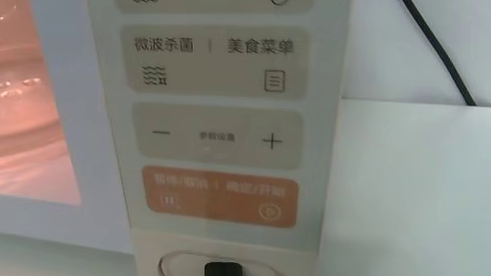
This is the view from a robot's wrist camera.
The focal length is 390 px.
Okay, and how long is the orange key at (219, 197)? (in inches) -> About 2.3in.
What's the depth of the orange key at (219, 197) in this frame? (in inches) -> That's 5.9in.
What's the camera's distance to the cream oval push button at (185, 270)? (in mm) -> Roughly 175mm from the viewpoint.
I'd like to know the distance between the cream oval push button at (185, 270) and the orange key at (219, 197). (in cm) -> roughly 4.7cm
